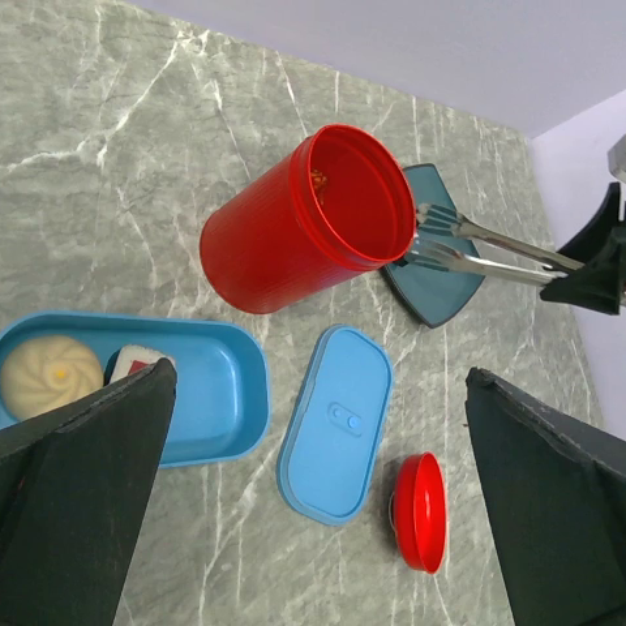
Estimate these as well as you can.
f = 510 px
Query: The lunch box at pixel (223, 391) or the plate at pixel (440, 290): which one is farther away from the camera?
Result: plate
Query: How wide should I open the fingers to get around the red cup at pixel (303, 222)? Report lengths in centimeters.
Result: 9.5
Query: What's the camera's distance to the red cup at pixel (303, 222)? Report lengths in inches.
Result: 13.5
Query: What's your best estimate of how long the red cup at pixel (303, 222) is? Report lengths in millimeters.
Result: 182
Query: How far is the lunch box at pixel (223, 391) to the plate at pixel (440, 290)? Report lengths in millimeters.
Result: 321
